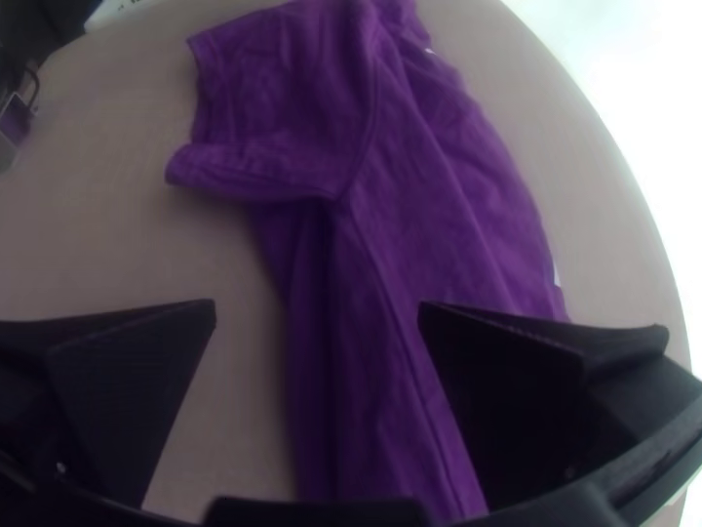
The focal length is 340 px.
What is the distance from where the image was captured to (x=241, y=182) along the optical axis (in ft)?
0.53

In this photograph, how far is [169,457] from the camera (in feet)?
0.50

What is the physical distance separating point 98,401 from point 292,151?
14.5 cm

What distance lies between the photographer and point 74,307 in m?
0.18

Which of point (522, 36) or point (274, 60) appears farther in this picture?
point (522, 36)

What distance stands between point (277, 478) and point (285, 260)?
0.409 ft

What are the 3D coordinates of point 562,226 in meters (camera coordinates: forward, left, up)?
(0.196, -0.145, 0.020)

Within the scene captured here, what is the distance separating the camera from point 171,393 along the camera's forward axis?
0.08 metres

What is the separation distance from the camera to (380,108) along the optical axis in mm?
160

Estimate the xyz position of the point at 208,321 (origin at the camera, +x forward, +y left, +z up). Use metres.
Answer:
(0.102, 0.046, -0.020)

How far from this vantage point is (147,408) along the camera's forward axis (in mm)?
65

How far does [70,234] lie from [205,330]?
0.21 meters

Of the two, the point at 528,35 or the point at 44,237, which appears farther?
the point at 528,35

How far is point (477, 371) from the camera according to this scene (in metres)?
0.07

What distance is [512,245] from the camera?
0.16 meters

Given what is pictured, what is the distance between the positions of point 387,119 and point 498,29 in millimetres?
258

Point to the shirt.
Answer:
(425, 216)

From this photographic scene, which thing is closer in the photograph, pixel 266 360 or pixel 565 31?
pixel 266 360
